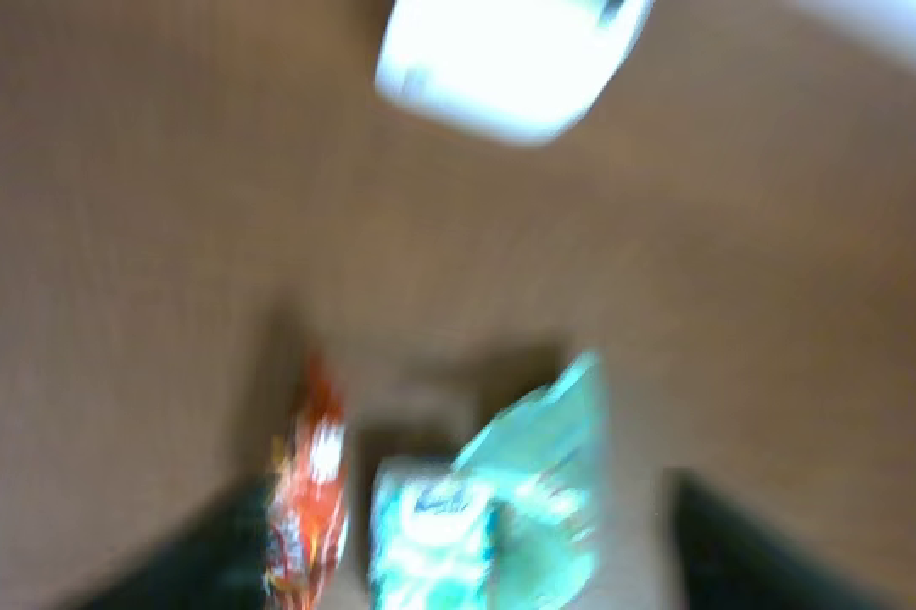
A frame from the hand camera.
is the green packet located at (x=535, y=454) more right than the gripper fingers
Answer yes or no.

Yes.

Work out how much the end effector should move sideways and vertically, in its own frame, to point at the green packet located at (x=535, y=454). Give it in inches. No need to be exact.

Right by 1 inch, then down by 4 inches.

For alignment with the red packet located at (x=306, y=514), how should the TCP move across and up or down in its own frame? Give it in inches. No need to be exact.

Move 3 inches to the left and 4 inches down.

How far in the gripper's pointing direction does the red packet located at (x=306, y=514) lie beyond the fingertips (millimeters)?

Around 98 millimeters.

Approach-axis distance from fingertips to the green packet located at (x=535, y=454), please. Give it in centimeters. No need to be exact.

Around 13 centimeters.

